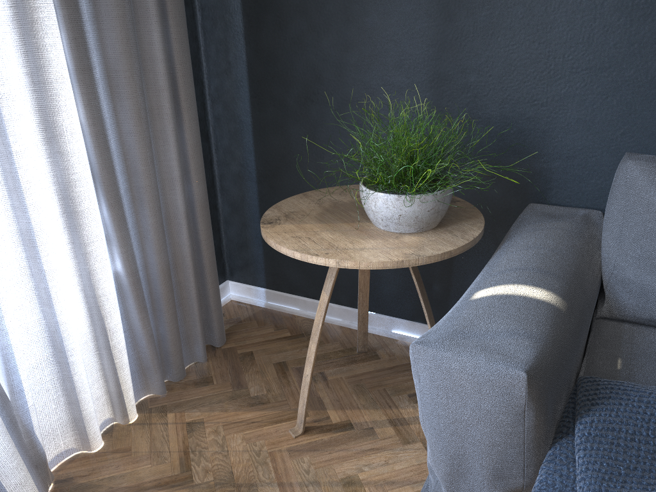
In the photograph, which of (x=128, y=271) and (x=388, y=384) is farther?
(x=388, y=384)

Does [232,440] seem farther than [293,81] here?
No

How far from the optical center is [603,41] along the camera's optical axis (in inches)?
57.3

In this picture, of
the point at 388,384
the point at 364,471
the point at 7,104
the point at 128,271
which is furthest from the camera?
the point at 388,384

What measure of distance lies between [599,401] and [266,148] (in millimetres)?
1416

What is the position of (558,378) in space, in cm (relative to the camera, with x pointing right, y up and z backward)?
(42, -22, -103)

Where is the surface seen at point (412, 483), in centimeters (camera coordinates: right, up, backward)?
(22, -59, -146)

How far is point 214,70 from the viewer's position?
6.69 feet

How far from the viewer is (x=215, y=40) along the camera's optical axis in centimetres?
199

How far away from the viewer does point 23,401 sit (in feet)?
4.48

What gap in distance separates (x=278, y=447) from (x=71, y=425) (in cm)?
57

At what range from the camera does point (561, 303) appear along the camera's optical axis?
45.2 inches

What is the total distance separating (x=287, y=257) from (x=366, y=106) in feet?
2.24

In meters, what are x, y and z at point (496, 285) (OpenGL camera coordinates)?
(0.34, -0.06, -1.16)

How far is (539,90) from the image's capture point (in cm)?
157

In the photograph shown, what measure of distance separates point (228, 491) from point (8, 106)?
3.44 feet

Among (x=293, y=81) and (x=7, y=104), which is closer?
(x=7, y=104)

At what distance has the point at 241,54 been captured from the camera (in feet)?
6.44

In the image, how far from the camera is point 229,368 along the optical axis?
1.95m

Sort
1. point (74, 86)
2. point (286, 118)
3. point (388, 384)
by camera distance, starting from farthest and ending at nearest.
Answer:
point (286, 118) → point (388, 384) → point (74, 86)

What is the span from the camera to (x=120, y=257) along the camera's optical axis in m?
1.59

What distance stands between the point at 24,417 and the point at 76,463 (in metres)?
0.26

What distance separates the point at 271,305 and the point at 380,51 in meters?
1.09
